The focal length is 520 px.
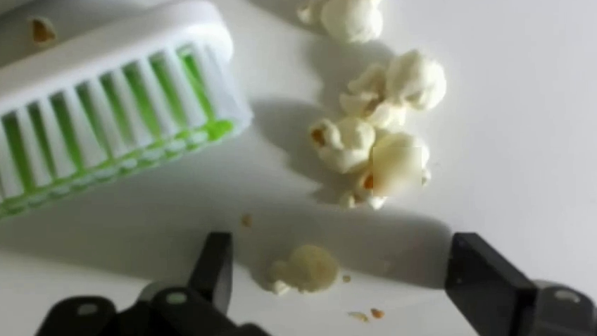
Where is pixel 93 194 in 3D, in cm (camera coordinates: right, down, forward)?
(-6.2, 0.8, 15.1)

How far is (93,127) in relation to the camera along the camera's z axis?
0.114 m

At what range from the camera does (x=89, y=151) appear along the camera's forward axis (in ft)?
0.369

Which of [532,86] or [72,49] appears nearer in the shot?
[72,49]

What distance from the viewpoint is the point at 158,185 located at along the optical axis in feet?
0.504

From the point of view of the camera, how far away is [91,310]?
10.3 cm

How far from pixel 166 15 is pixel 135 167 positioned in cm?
4.2

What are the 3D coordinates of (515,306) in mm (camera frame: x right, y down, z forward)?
(53, 34, 132)

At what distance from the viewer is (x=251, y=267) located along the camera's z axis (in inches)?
6.33

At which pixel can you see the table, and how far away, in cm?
[562,120], 16.8 cm

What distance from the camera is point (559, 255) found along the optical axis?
0.174m

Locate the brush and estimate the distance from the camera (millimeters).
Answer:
(48, 85), 112 millimeters

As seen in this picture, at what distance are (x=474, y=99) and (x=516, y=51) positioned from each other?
0.059 feet

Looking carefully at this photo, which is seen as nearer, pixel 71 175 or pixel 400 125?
pixel 71 175

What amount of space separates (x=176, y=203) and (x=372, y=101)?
0.215 ft

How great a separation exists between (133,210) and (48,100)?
49 mm

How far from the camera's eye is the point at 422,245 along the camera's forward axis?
0.167 m

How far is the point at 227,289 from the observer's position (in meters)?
0.151
